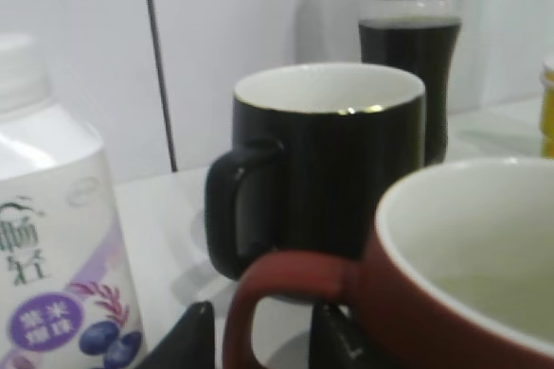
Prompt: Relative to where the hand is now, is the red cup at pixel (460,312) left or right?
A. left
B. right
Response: B

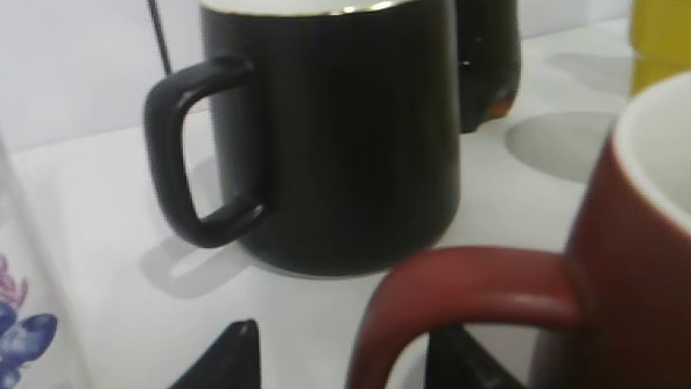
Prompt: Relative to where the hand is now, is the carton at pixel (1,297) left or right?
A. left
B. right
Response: A

